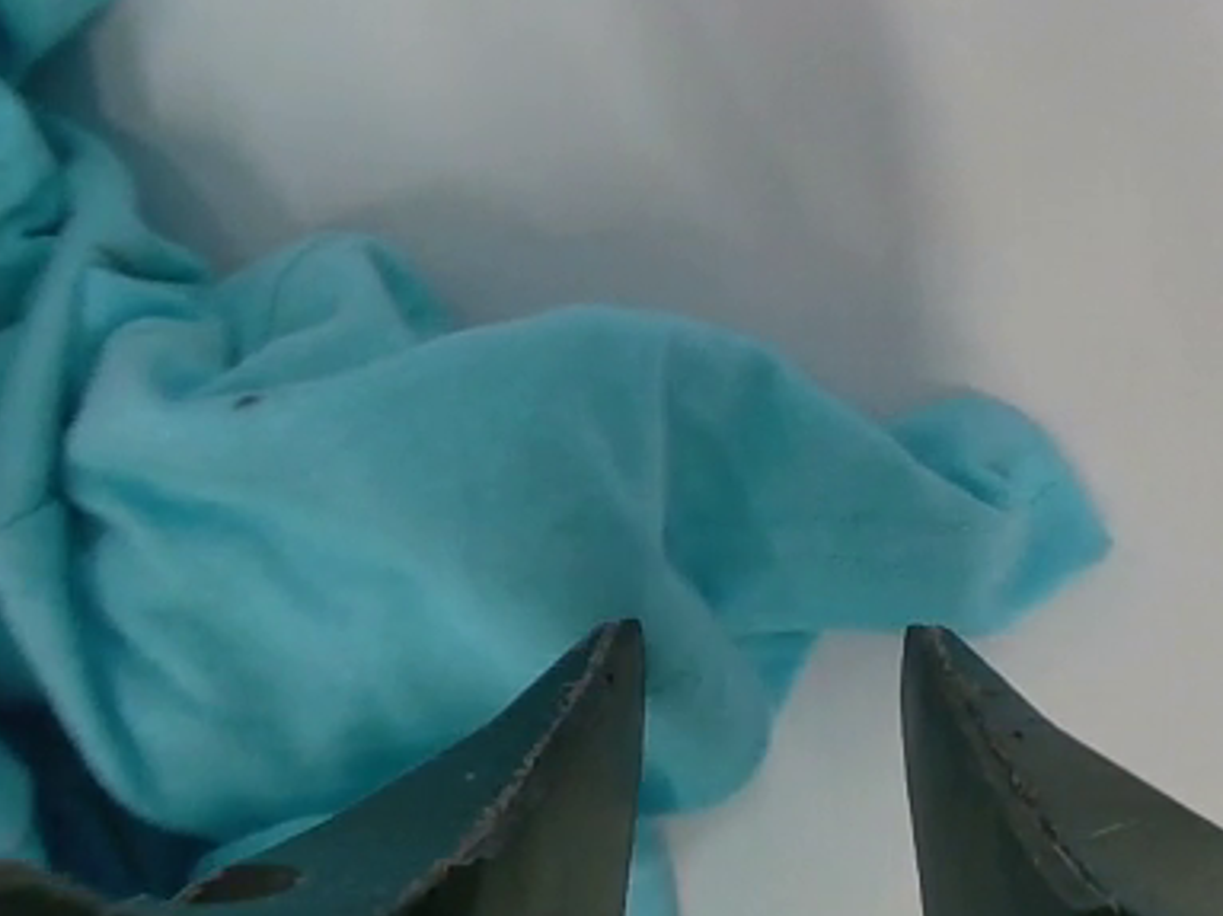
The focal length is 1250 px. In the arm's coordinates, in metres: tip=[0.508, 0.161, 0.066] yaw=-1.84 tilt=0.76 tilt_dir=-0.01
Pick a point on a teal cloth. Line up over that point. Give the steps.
Teal cloth: at (138, 550)
Spot straight below the gripper: (821, 598)
Gap right in the picture ≈ -0.079 m
Gap up in the picture ≈ 0.011 m
Picture right, in the arm's axes = (cos(yaw), sin(yaw)) = (cos(-1.84), sin(-1.84)) = (-0.266, -0.964)
Picture up, in the arm's axes = (-sin(yaw), cos(yaw)) = (0.964, -0.266)
Move = gap right · picture right + gap up · picture up = -0.079 · (-0.266, -0.964) + 0.011 · (0.964, -0.266) = (0.032, 0.073) m
Target = tip + move = (0.508, 0.161) + (0.032, 0.073) = (0.540, 0.234) m
Length of the move = √(0.032² + 0.073²) = 0.080 m
Lined up already (within 0.02 m)? 0.080 ≥ 0.02, so no
